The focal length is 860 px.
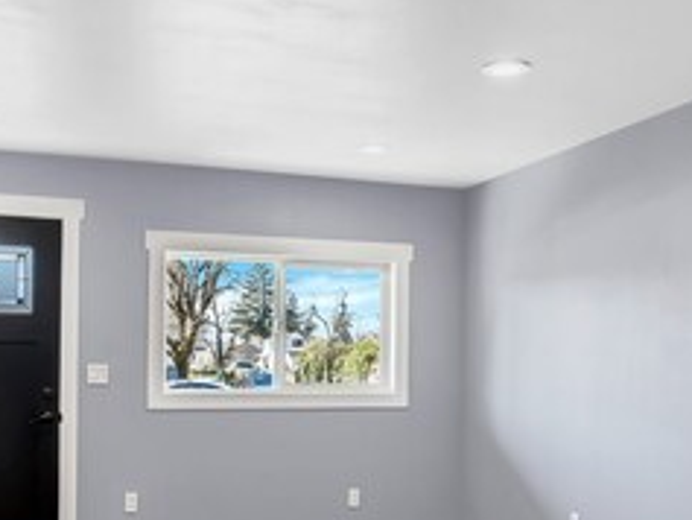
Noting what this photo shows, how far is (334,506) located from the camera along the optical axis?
549 centimetres

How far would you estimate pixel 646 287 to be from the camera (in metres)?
4.36

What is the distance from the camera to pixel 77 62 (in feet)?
11.7

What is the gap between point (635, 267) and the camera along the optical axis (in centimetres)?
445

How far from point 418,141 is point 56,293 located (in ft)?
7.50

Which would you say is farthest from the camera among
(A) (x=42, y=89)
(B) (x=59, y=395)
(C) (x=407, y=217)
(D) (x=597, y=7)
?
(C) (x=407, y=217)

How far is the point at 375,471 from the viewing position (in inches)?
221

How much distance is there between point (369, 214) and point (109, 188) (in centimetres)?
169

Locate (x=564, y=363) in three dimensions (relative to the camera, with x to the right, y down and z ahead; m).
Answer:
(1.23, 0.60, 4.89)

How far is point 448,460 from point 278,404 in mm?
1264

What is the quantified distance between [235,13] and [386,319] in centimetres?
313

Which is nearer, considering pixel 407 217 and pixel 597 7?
pixel 597 7

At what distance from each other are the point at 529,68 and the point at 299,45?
0.98 meters

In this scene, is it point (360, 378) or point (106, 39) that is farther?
point (360, 378)

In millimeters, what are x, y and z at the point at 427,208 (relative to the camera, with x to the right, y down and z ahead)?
(546, -326, 5957)

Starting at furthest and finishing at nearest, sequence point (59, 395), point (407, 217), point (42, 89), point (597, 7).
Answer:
point (407, 217)
point (59, 395)
point (42, 89)
point (597, 7)

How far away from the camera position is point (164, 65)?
141 inches

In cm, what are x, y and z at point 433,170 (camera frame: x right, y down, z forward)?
(54, -54, 552)

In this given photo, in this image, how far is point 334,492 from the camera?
18.0 ft

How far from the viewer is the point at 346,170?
18.1 ft

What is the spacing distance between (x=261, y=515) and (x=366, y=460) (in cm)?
79

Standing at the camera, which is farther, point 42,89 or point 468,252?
point 468,252

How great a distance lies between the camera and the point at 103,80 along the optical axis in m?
3.77
